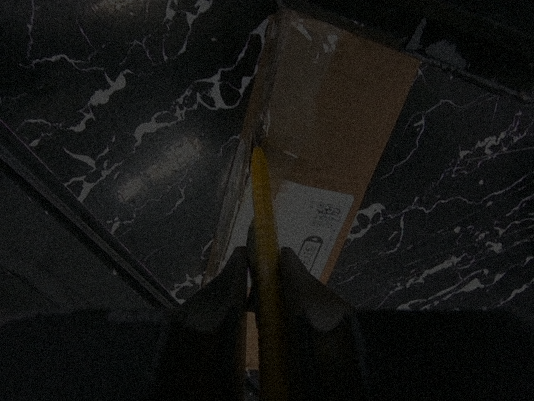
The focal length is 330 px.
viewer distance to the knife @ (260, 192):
15 centimeters
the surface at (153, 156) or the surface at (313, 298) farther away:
the surface at (153, 156)
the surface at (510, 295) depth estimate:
36 centimeters
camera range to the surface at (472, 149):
27 centimeters
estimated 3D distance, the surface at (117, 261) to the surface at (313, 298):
24 centimeters
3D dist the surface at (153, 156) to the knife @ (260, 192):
13 centimeters
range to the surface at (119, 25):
20 centimeters
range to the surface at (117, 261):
27 centimeters
